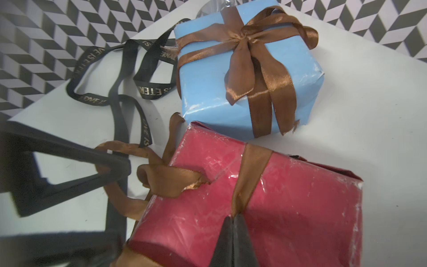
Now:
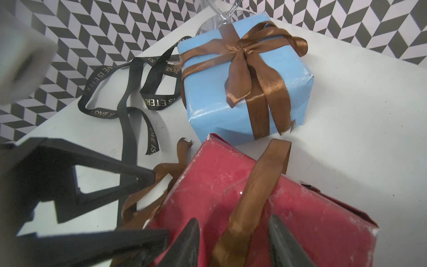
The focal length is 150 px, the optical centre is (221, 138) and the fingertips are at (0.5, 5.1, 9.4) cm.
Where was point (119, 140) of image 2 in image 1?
[110, 130]
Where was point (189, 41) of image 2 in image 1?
[187, 24]
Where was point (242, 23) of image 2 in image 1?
[247, 7]
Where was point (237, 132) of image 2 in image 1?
[236, 129]
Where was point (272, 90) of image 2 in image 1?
[277, 87]
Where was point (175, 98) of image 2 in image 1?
[171, 87]
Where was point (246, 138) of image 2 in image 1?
[245, 136]
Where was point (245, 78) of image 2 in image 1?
[248, 72]
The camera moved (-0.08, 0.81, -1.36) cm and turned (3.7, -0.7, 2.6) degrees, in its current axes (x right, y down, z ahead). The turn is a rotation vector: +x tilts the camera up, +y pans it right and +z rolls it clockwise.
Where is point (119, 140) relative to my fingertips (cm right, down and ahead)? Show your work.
Match in image 1: (110, 130)
Lens distortion: small
With the camera's turn undone = (110, 130) rotated by (-3.7, 0.7, -2.6) degrees = (113, 145)
Disparity in x = 113 - 119 = -6 px, too small to triangulate
Depth: about 26.6 cm
Right of the camera = (x - centre x) * depth / focal length = (119 - 221) * 26.6 / 150 = -18.1 cm
Down from the camera = (y - centre y) * depth / focal length = (140 - 138) * 26.6 / 150 = 0.4 cm
From the fingertips = (right, down, depth) - fingertips = (-18.1, 0.4, 26.6) - (0.5, 5.1, 9.4) = (-18.6, -4.7, 17.2) cm
Is that point where the fingertips would close? no
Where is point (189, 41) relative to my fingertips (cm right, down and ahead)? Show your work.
Match in image 1: (187, 24)
Lens distortion: small
With the camera's turn undone = (187, 24) rotated by (-3.7, 0.7, -2.6) degrees = (186, 40)
Disparity in x = 186 - 189 = -3 px, too small to triangulate
Depth: about 21.5 cm
Right of the camera: about -4.7 cm
Down from the camera: about -13.1 cm
From the fingertips = (right, down, depth) - fingertips = (-4.7, -13.1, 21.5) - (0.5, 5.1, 9.4) = (-5.2, -18.2, 12.1) cm
Is that point where the fingertips would close? no
